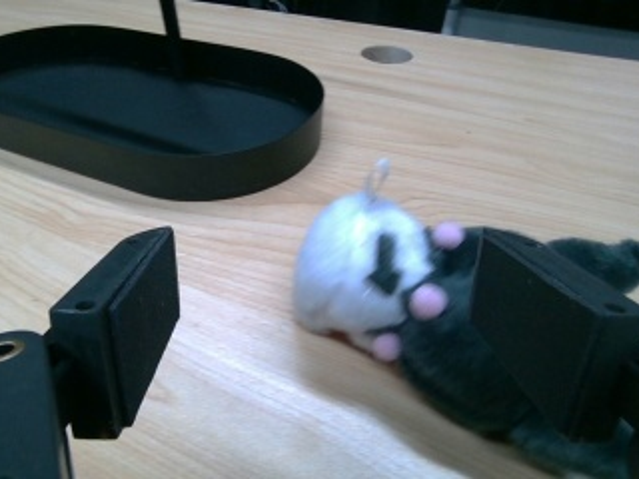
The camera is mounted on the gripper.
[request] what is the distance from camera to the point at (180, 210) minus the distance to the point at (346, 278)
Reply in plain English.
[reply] Roughly 92 mm farther from the camera.
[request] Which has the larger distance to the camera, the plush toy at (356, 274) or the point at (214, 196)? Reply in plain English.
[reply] I think the point at (214, 196).
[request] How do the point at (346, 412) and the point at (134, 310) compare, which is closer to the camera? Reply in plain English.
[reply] The nearer one is the point at (134, 310).
